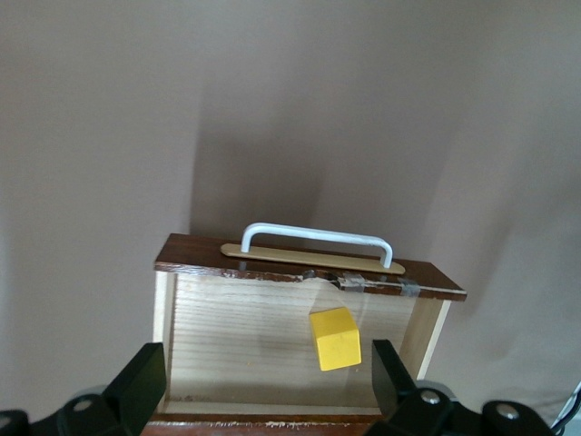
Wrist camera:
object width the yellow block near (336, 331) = 5.1 cm.
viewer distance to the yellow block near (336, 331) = 39.5 cm.
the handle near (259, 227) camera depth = 35.9 cm.
